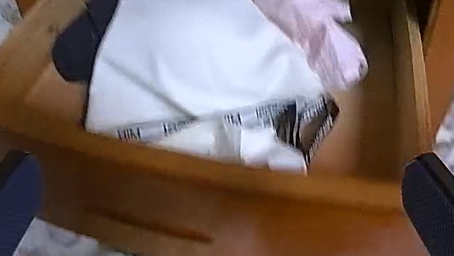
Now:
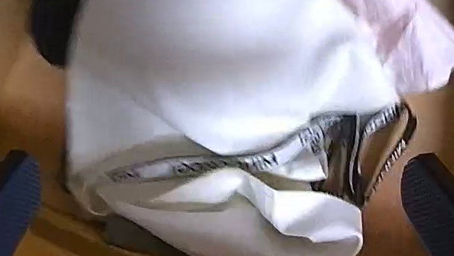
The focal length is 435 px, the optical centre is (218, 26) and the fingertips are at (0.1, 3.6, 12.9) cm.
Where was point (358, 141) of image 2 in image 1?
[297, 123]
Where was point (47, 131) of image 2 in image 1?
[62, 119]
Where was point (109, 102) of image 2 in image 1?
[122, 85]
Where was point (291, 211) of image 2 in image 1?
[253, 148]
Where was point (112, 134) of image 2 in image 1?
[122, 107]
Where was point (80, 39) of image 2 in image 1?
[107, 42]
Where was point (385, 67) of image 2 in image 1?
[313, 71]
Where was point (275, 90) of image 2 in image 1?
[238, 80]
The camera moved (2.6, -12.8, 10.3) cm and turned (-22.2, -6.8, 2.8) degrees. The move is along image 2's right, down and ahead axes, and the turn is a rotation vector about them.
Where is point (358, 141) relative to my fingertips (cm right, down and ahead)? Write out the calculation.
Same point in image 1: (297, 123)
Lens distortion: large, but it has little effect on this depth
Corrected for the turn = (297, 123) rotated by (22.2, 6.8, -2.8) degrees = (352, -53)
Shift in y = -53 - 141 = -194 px
Pixels from centre = -53 - 26 = -79 px
Depth = (focal length * move down - pixels from centre * move ahead) / shift = (435 * (-12.8) - (-79) * 10.3) / (-194) = (-5568 - (-813.7)) / (-194) = -4754.3 / (-194) = 24.5 cm
Right of the camera ~ 8.4 cm
Down from the camera ~ 6.9 cm
From the fingertips = (right, down, depth) - fingertips = (8.4, 6.9, 24.5) - (0.1, 3.6, 12.9) = (8.3, 3.3, 11.6) cm
Would closing now pinch that exact spot? no
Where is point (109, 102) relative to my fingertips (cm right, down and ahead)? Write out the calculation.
Same point in image 1: (122, 85)
Lens distortion: small
Corrected for the turn = (122, 85) rotated by (22.2, 6.8, -2.8) degrees = (173, -82)
Shift in y = -82 - 102 = -184 px
Pixels from centre = -82 - 26 = -108 px
Depth = (focal length * move down - pixels from centre * move ahead) / shift = (435 * (-12.8) - (-108) * 10.3) / (-184) = (-5568 - (-1112.4)) / (-184) = -4455.6 / (-184) = 24.2 cm
Right of the camera ~ -6.3 cm
Down from the camera ~ 4.4 cm
From the fingertips = (right, down, depth) - fingertips = (-6.3, 4.4, 24.2) - (0.1, 3.6, 12.9) = (-6.4, 0.8, 11.3) cm
Would closing now pinch that exact spot? no
